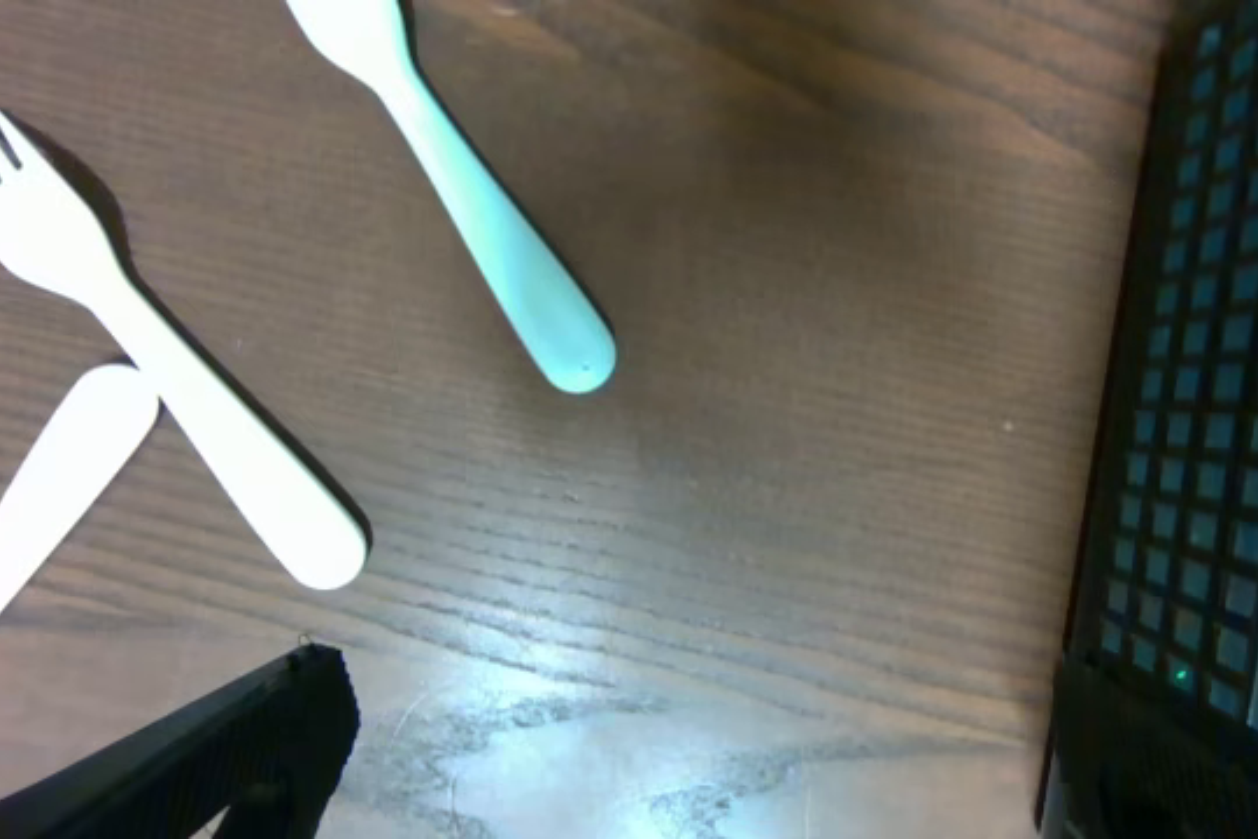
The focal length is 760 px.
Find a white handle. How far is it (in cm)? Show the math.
Pixel: (101, 420)
Opposite edges: (4, 495), (60, 541)
Size in the image = sqrt((60 - 4)**2 + (541 - 495)**2) = 72 px
Actual size ~ 1.9 cm
Distance = focal length * actual size / size in the image = 760 * 1.9 / 72 = 20.1 cm
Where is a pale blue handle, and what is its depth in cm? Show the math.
Pixel: (553, 315)
Opposite edges: (398, 85), (599, 386)
Size in the image = sqrt((599 - 398)**2 + (386 - 85)**2) = 362 px
Actual size ~ 10.2 cm
Distance = focal length * actual size / size in the image = 760 * 10.2 / 362 = 21.4 cm
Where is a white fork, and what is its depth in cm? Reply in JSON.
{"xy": [40, 229], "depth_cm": 20.2}
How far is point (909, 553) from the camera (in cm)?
23.4
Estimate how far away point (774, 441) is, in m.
0.229
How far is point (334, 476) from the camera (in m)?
0.218
